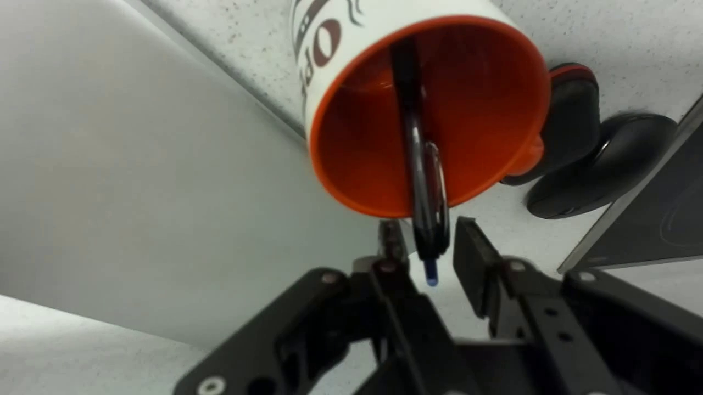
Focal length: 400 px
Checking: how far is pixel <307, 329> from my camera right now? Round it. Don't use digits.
ten centimetres
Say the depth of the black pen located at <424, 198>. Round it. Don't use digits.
fifteen centimetres
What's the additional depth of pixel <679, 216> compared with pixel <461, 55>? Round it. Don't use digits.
twenty-two centimetres
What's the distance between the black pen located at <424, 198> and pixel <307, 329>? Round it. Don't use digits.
seven centimetres
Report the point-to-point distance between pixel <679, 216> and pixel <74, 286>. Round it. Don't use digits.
fifty-two centimetres
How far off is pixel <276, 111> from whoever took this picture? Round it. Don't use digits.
twenty-four centimetres
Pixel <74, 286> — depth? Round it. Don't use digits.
twenty-nine centimetres
